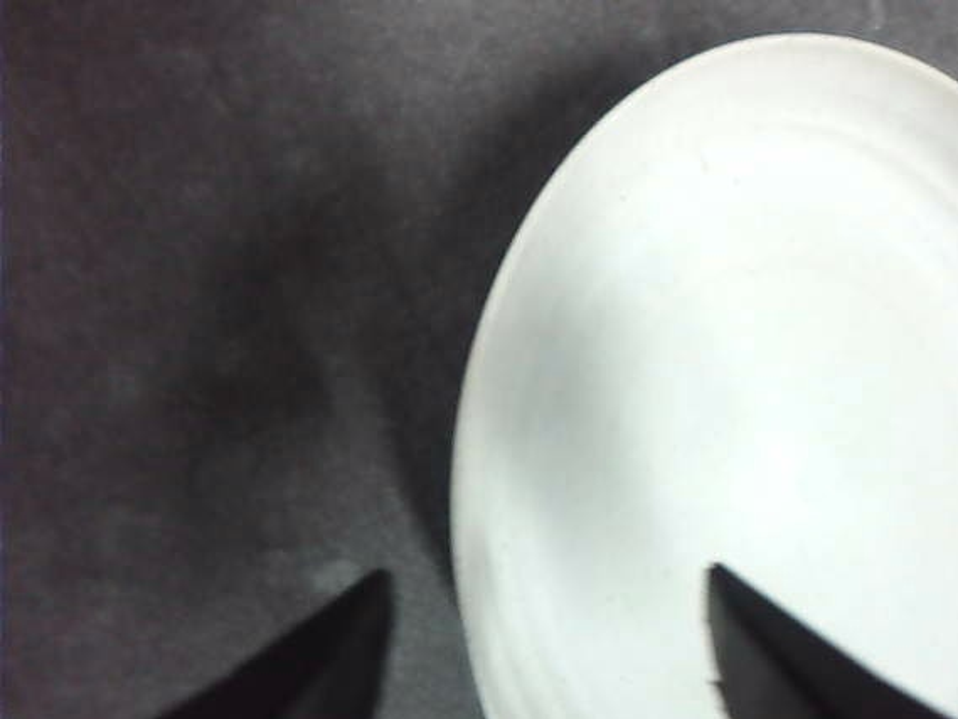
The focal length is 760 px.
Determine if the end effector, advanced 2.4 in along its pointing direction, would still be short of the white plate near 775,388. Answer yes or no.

Yes.

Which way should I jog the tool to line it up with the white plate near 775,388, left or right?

My answer: right.

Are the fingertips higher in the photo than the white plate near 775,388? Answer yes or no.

No.

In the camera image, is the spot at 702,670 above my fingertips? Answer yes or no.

No.

